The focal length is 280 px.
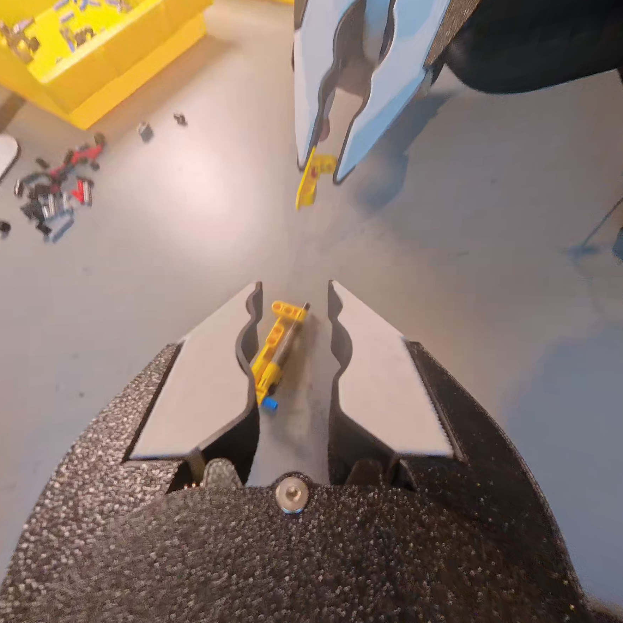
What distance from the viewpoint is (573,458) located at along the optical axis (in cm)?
14.9

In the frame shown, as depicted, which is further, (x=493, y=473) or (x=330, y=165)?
(x=330, y=165)

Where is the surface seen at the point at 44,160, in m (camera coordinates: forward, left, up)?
(0.269, 0.262, 0.148)

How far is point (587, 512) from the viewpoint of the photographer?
14.0 centimetres

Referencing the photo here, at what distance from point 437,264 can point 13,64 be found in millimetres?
370

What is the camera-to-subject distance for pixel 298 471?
0.505 ft

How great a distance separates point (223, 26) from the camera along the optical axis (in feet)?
1.096

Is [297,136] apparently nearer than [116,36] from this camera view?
Yes

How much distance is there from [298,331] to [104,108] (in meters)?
0.311

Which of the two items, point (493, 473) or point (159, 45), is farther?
point (159, 45)

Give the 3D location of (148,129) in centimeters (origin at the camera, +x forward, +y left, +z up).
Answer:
(26.7, 15.7, 17.4)

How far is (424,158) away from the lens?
0.763 ft

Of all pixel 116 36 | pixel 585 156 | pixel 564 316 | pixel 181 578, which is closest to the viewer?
pixel 181 578

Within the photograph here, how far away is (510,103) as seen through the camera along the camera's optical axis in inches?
9.72

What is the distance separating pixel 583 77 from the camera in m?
0.251

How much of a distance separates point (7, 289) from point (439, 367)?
12.09 inches

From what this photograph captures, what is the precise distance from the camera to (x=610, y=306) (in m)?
0.177

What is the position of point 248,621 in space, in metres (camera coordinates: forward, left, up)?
(0.038, 0.009, -0.042)

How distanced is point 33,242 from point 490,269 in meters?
0.355

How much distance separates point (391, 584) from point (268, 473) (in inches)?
5.02

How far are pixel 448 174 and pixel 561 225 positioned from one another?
8.3cm

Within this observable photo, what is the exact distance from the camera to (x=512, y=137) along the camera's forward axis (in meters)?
0.233

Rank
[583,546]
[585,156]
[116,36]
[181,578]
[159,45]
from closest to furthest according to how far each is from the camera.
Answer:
[181,578] < [583,546] < [585,156] < [116,36] < [159,45]
